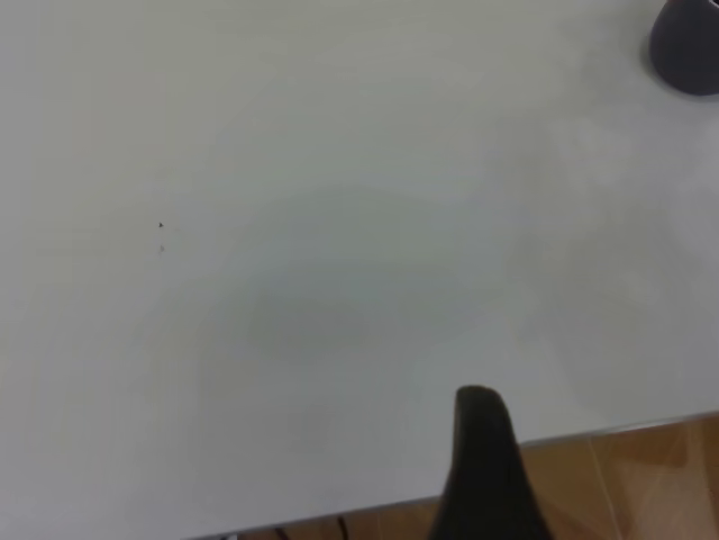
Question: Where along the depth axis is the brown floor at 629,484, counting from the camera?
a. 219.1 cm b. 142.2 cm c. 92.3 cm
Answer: b

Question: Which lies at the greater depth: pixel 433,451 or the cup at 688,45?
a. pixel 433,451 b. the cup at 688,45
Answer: b

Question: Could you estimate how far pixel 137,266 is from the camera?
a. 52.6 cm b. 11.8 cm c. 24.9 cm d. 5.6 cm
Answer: a

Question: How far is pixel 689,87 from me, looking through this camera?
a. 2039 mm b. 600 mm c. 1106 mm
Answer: b

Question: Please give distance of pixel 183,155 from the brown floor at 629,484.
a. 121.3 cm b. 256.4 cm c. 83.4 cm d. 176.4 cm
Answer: a

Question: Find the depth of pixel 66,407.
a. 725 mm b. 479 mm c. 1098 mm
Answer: b

